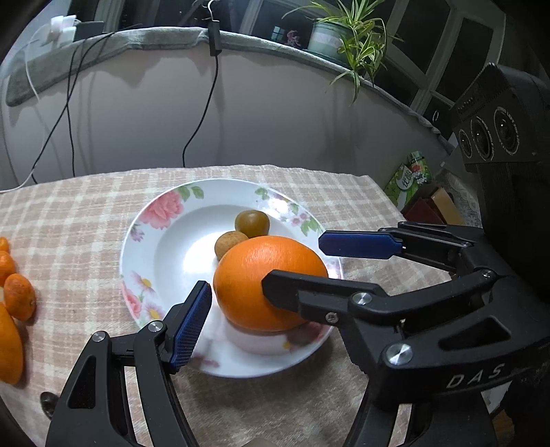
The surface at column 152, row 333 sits 67 mm from the camera.
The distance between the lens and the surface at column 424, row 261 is 110 mm.
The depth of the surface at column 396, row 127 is 517 mm.
